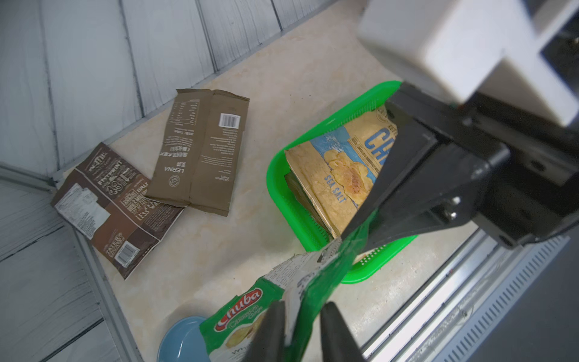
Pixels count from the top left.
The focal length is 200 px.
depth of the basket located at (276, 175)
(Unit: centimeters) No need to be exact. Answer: about 39 cm
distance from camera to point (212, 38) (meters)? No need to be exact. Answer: about 0.50 m
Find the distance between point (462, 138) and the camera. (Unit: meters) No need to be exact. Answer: about 0.10 m
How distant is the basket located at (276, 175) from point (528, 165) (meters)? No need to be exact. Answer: about 0.34 m
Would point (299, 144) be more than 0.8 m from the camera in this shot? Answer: no
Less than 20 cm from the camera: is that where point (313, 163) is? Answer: no
